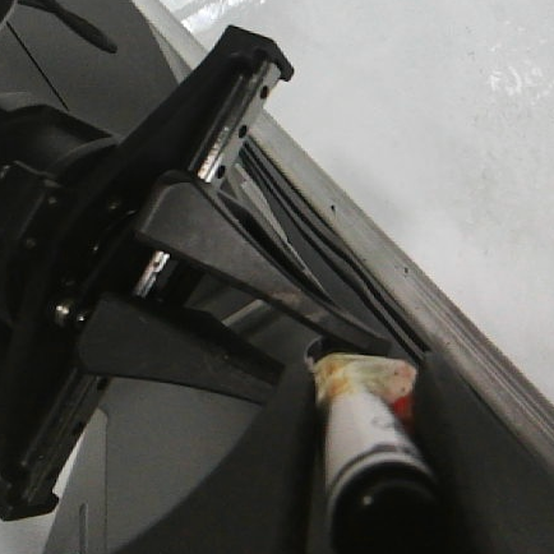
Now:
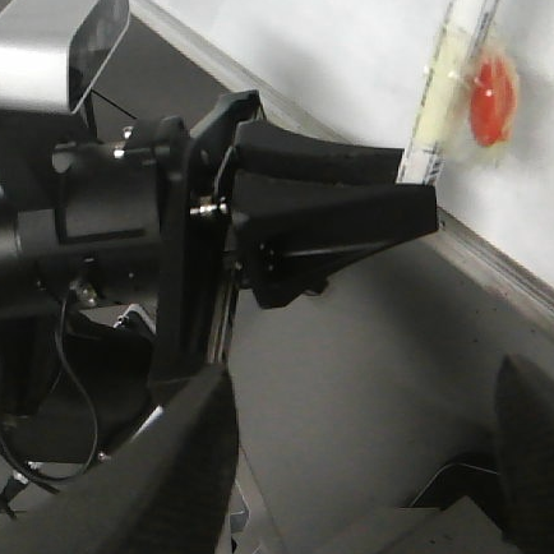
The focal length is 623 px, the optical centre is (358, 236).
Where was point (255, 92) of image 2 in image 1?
moved
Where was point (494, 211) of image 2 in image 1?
[457, 267]
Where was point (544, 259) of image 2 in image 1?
[491, 318]
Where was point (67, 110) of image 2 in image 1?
moved
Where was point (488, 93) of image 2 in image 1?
moved
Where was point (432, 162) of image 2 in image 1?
moved
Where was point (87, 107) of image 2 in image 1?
moved
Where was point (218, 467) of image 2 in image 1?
on the gripper
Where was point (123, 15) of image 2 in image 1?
moved
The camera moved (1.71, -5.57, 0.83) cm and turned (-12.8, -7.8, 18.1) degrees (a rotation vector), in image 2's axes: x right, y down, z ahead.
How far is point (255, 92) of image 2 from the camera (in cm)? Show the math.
Match in image 1: it moved, so can't triangulate
Estimated depth ≈ 26.2 cm
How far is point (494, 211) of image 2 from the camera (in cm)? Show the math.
Match in image 1: (457, 267)
Lens distortion: small
Without the rotation = (457, 267) rotated by (12.8, 7.8, -18.1) degrees = (531, 79)
Disparity in y = 79 − 211 = -132 px
Pixels from centre = 79 − 236 = -157 px
Depth = (focal length × move down − pixels from centre × move ahead) / disparity = (623 × (-5.57) − (-157) × 0.83) / (-132) = (-3470.11 − (-130.31)) / (-132) = -3339.8 / (-132) = 25.3 cm
